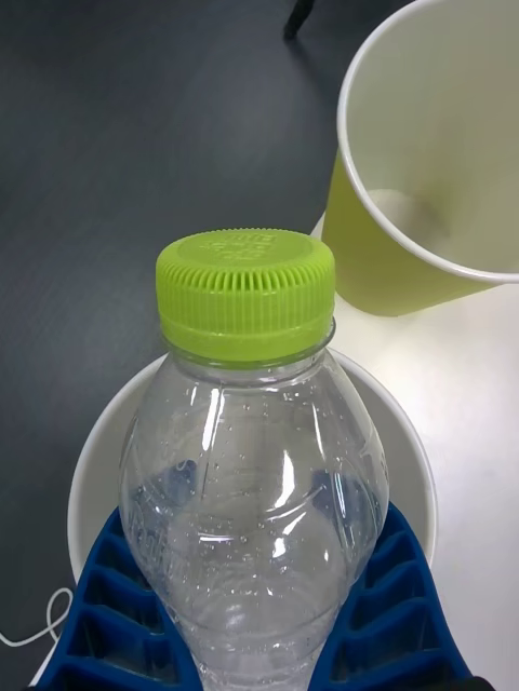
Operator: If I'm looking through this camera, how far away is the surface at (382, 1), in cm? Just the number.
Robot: 136.6
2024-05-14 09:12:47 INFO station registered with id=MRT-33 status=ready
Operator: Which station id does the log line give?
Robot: The station id in the log line is MRT-33.
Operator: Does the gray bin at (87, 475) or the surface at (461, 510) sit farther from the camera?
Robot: surface at (461, 510)
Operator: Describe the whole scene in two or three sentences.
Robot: Two blue gripper fingers hold a clear, empty-looking plastic bottle with a bright green cap over a white round container. To the upper right is an open container that is yellow-green outside and pale inside, on a white surface. The floor is dark gray, and a thin white cord is visible at the lower left.
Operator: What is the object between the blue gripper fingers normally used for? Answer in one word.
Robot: Drinking
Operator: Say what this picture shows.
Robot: A blue gripper holds a clear plastic bottle with a green cap above a white round container, with a yellow-green cup-shaped container nearby.
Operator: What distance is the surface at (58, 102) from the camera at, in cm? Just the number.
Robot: 131.6
